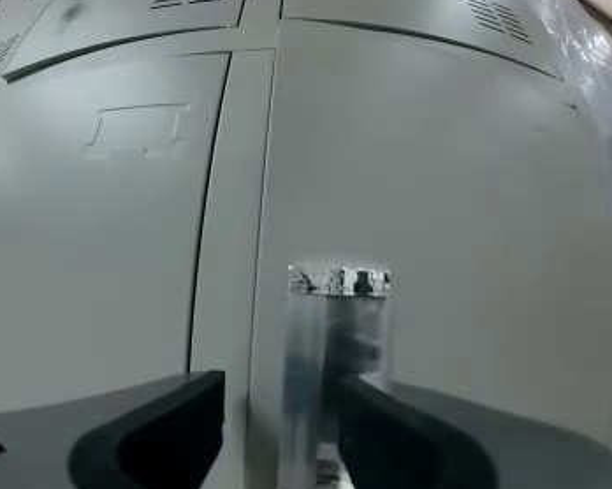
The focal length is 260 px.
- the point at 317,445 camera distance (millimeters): 104
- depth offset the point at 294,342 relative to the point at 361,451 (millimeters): 31
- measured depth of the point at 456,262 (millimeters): 126
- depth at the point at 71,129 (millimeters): 134
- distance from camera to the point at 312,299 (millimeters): 118
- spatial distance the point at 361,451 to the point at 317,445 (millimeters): 30
